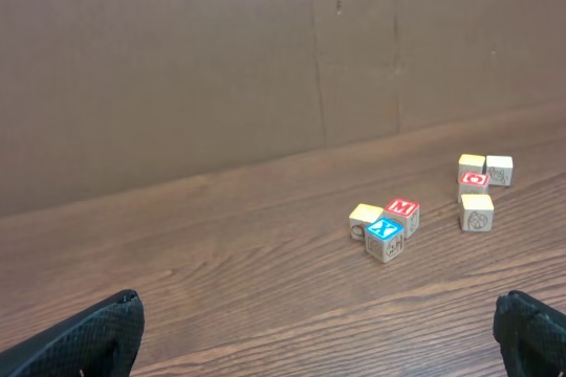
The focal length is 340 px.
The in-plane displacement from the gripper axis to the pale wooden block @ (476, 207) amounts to 17.1cm right and 10.5cm down.
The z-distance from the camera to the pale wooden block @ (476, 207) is 36.2cm.
